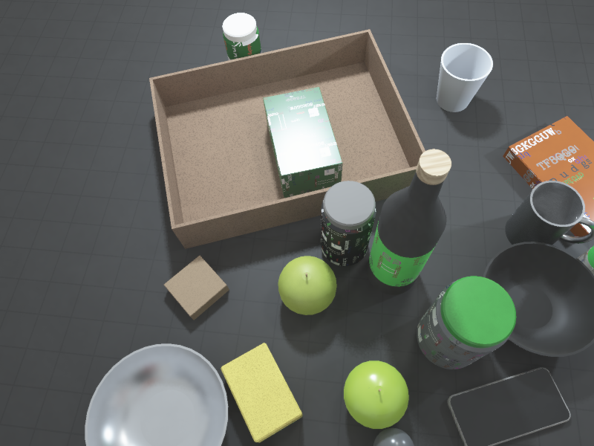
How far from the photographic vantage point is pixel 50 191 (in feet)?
2.64

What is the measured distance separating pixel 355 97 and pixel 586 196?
415mm

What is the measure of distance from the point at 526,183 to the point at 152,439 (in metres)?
0.69

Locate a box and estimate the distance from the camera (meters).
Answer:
(197,287), 0.693 meters

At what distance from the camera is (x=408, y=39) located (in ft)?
3.03

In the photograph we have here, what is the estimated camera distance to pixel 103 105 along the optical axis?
0.89 metres

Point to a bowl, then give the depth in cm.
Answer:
[546, 297], 68.3 cm

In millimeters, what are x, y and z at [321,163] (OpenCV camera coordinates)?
(38, -91, 718)

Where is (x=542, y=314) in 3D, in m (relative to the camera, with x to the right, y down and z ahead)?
(0.354, 0.131, 0.673)

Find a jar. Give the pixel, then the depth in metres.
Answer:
[466, 322], 0.527 metres

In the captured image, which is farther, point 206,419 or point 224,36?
point 224,36

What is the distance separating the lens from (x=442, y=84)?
796 millimetres

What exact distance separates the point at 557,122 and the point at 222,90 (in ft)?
1.94

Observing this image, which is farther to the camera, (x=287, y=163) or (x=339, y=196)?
(x=287, y=163)

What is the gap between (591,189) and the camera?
730 millimetres

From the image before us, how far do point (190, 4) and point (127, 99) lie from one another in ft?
0.89

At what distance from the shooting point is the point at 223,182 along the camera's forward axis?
79.5 centimetres

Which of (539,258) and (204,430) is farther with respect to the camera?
(539,258)

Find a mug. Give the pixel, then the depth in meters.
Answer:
[553, 209], 0.707 meters

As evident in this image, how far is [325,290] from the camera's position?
0.64 meters

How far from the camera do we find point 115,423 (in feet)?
2.04
